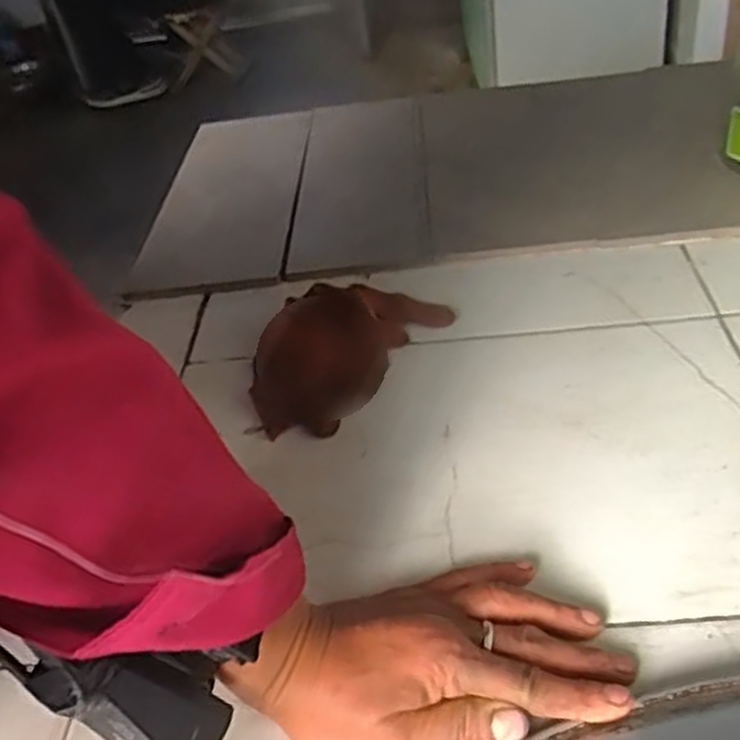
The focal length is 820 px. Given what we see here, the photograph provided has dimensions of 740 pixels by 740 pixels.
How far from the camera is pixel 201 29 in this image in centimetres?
258.3

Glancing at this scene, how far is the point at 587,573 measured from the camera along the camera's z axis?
42.5 cm

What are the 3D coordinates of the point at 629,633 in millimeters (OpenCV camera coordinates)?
(128, 131, 398)

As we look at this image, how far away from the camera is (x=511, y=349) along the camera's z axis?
0.59m

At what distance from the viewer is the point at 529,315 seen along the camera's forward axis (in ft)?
2.01

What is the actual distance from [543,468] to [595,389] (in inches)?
3.19

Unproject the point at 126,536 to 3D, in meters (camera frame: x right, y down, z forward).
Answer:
(-0.087, 0.059, 0.296)

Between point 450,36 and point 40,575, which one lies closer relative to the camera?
point 40,575

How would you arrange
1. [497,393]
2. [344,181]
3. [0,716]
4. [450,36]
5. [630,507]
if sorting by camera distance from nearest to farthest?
[0,716] → [630,507] → [497,393] → [344,181] → [450,36]

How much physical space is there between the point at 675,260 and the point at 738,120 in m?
0.15

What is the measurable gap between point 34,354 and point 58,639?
108 mm

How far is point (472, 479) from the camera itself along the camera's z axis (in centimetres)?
49.2

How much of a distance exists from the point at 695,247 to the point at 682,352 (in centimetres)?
13.2

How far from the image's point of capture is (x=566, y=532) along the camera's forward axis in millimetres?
448

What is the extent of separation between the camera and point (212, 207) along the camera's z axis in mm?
841

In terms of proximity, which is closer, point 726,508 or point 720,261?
point 726,508

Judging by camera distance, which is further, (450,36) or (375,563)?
(450,36)

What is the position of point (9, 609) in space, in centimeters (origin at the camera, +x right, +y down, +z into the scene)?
(-13.2, 8.8, 30.4)

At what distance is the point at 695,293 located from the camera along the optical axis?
1.985ft

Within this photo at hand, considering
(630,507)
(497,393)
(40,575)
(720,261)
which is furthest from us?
(720,261)

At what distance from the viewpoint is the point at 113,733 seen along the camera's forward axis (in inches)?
12.57

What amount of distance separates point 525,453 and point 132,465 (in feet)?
0.91
